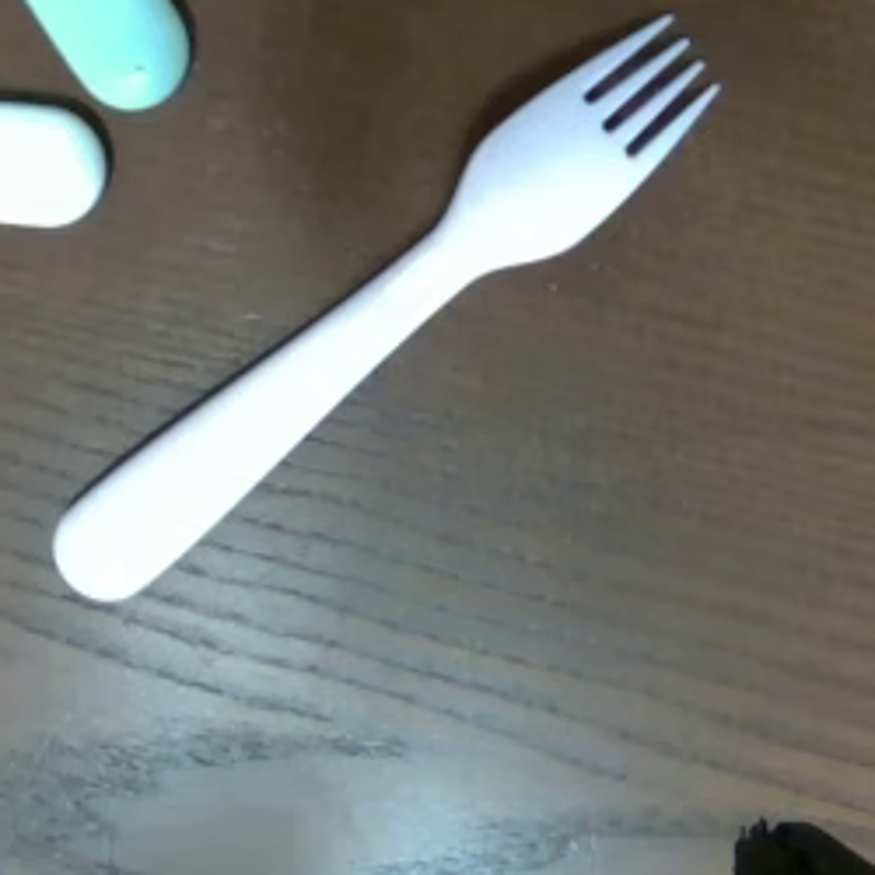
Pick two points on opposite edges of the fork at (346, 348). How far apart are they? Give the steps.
True size ≈ 15.8 cm
Endpoints: (70, 585), (679, 64)
Size in the image = √((679 - 70)² + (585 - 64)²) = 801 px
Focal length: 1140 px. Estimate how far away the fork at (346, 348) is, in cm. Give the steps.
Depth = focal length · true size / size in the image = 1140 · 15.8 / 801 = 22.5 cm
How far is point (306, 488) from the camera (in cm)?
23.3
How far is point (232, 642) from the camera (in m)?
0.241
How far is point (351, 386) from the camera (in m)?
0.226
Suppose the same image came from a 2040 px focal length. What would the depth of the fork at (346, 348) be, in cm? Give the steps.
Depth = focal length · true size / size in the image = 2040 · 15.8 / 801 = 40.2 cm
